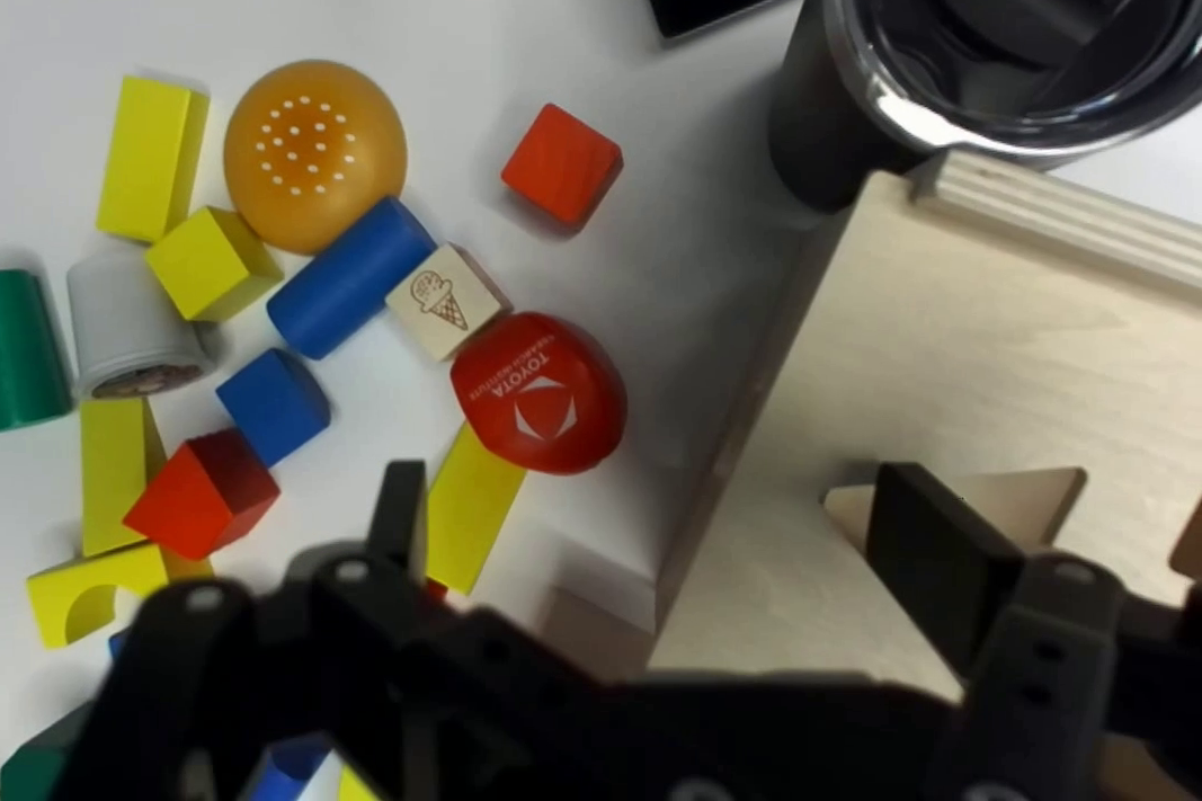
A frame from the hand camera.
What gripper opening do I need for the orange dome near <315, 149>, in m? 0.068 m.
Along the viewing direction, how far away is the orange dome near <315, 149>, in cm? 28.8 cm.
